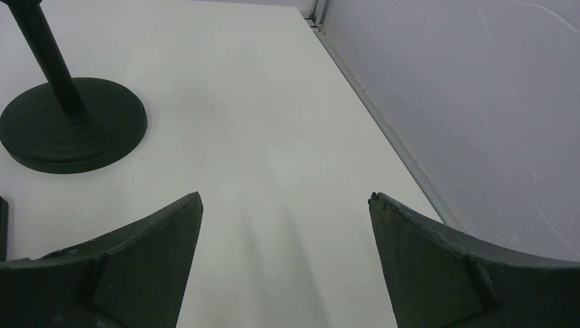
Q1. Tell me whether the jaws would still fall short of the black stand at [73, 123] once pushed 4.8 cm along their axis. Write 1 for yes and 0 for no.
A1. 1

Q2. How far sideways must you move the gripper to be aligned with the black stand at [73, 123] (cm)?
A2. left by 18.9 cm

